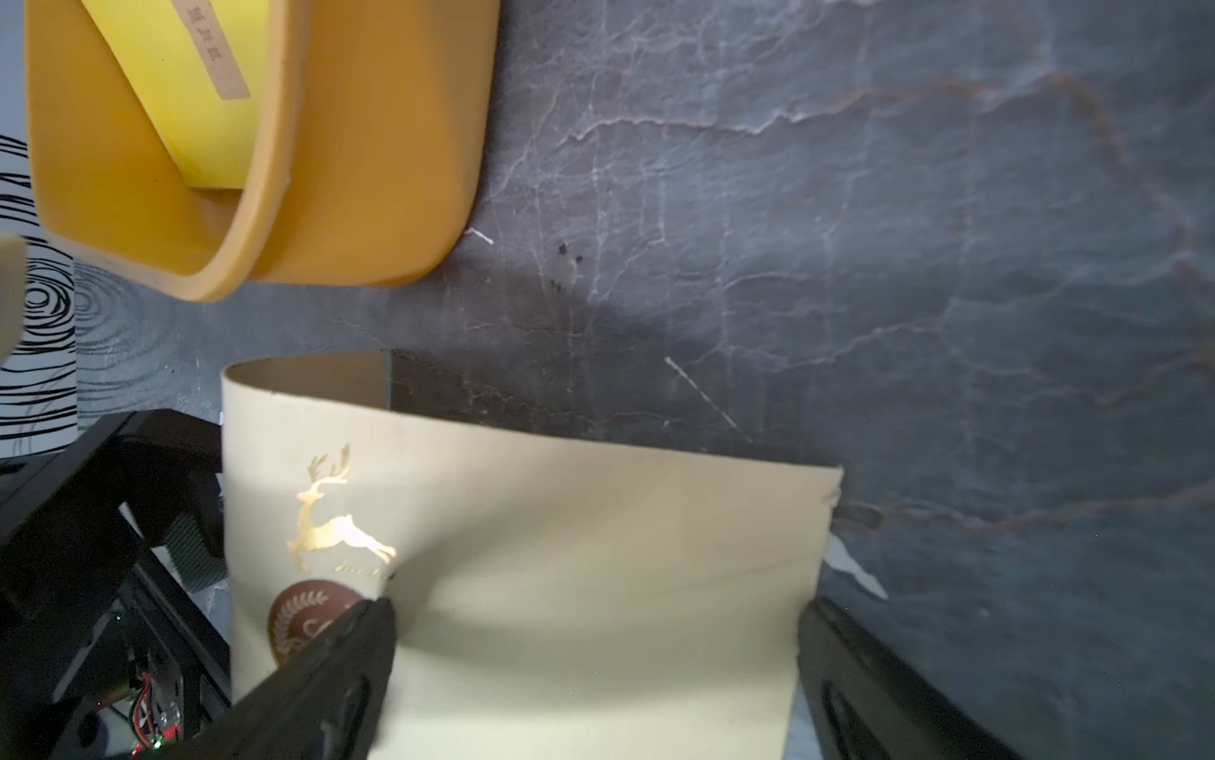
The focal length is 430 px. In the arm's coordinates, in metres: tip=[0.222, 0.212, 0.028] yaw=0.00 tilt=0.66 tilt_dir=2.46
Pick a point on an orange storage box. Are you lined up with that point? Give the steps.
Orange storage box: at (369, 163)
Where the gripper would land if it went straight down: (598, 620)
Error right in the image ≈ -0.060 m
Error up in the image ≈ 0.100 m
Image right, in the arm's axes = (cos(yaw), sin(yaw)) = (cos(0.00), sin(0.00)) = (1.000, 0.000)
Image up, in the arm's axes = (-sin(yaw), cos(yaw)) = (0.000, 1.000)
Move = error right · image right + error up · image up = -0.060 · (1.000, 0.000) + 0.100 · (0.000, 1.000) = (-0.060, 0.100) m
New position = tip + move = (0.222, 0.212) + (-0.060, 0.100) = (0.162, 0.312) m
Length of the move = √((-0.060)² + 0.100²) = 0.117 m
Lined up (within 0.02 m)? 0.117 ≥ 0.02, so no
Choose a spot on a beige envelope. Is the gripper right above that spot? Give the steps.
Beige envelope: at (559, 558)
Where the gripper would land if it went straight down: (598, 620)
Error right in the image ≈ -0.005 m
Error up in the image ≈ 0.016 m
Image right, in the arm's axes = (cos(yaw), sin(yaw)) = (cos(0.00), sin(0.00)) = (1.000, 0.000)
Image up, in the arm's axes = (-sin(yaw), cos(yaw)) = (0.000, 1.000)
Move = error right · image right + error up · image up = -0.005 · (1.000, 0.000) + 0.016 · (0.000, 1.000) = (-0.005, 0.016) m
New position = tip + move = (0.222, 0.212) + (-0.005, 0.016) = (0.217, 0.228) m
Length of the move = √((-0.005)² + 0.016²) = 0.017 m
Lined up (within 0.02 m)? 0.017 < 0.02, so yes
